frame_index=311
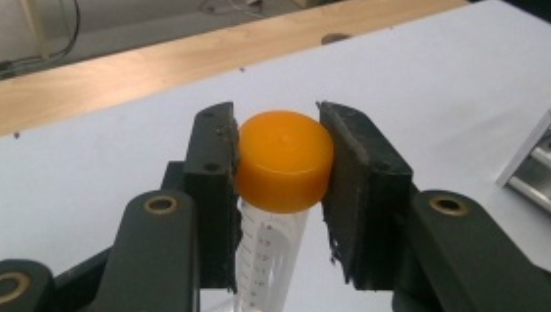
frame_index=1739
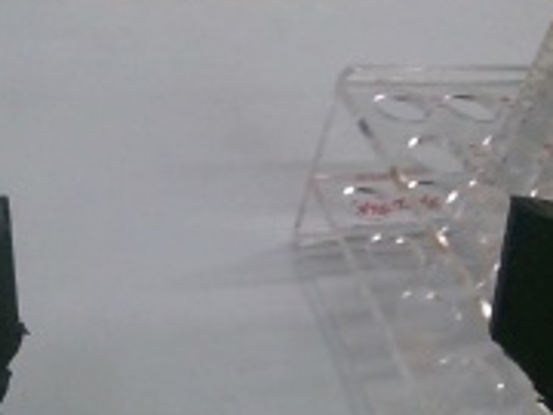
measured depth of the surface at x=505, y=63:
0.41m
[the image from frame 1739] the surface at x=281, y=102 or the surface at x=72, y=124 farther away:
The surface at x=281, y=102
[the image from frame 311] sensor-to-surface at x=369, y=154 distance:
0.08m
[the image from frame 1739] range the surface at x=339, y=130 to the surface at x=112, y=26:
0.14m
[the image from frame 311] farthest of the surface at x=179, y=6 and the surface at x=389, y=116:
The surface at x=179, y=6
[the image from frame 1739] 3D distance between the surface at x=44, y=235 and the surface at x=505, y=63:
0.29m
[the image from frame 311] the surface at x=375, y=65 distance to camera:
0.43m
